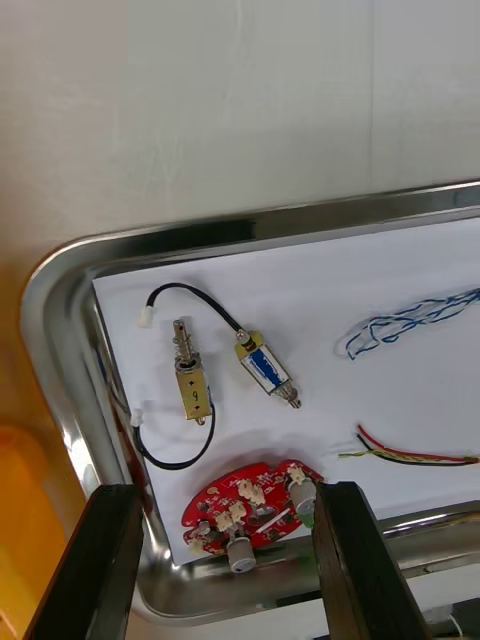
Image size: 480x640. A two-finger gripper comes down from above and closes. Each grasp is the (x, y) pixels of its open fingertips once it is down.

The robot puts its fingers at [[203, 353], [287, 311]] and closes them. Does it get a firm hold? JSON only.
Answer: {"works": false, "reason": "slips"}

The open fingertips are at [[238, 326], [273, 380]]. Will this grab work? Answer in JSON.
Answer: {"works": false, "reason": "finger_hits_object"}

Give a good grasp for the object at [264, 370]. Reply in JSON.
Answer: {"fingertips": [[240, 390], [299, 351]]}

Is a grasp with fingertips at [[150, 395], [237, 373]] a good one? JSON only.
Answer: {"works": true}

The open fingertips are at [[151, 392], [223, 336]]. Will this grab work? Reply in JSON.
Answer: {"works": true}

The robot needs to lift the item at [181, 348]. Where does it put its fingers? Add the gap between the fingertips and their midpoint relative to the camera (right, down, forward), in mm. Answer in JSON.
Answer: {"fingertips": [[154, 371], [223, 354]], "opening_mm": 36, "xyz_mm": [-22, 27, 202]}

